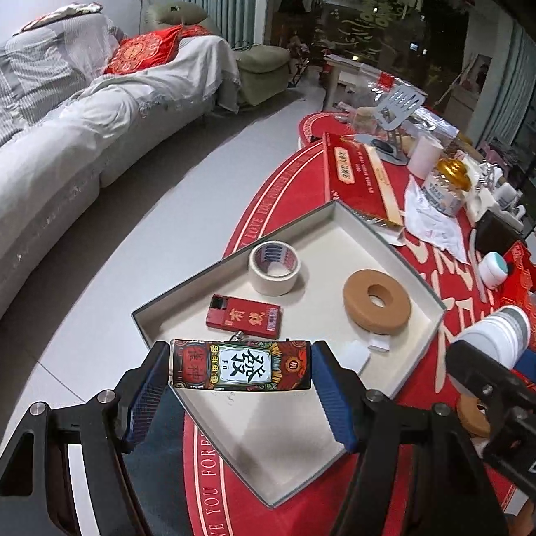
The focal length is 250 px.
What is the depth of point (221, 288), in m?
0.266
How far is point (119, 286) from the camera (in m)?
0.750
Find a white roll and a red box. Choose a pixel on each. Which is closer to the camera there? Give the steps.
White roll: pixel (274, 265), depth ~ 28.6 cm
Red box: pixel (229, 313), depth ~ 24.1 cm
Compare the depths: 24.1 < 28.6
Closer to the camera: red box
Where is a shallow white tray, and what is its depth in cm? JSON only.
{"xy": [277, 440], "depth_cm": 18.9}
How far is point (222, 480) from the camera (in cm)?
16.9
